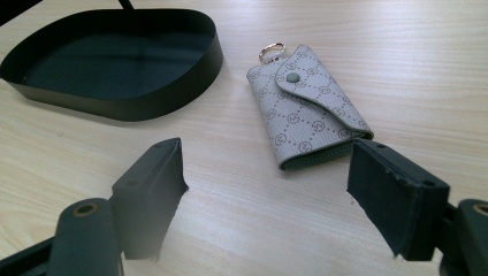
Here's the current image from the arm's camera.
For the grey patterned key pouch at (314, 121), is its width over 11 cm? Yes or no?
No.
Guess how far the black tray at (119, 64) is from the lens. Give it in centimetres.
Around 30.5 cm.
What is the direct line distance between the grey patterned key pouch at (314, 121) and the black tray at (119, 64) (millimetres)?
Around 254 mm.
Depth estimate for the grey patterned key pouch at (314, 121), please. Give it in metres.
Around 0.172 m.
